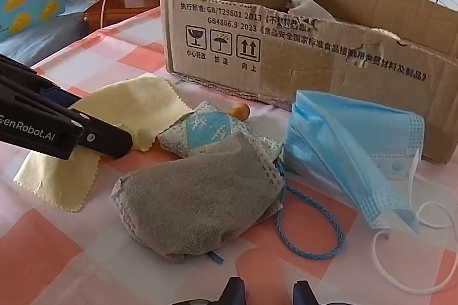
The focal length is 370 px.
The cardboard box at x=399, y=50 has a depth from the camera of 20.1 centimeters.
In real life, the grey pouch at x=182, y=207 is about 8.7 centimeters long.
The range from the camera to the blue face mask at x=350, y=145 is 16.8 centimeters.
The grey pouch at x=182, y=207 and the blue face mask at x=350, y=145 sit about 8.6 centimeters from each other.
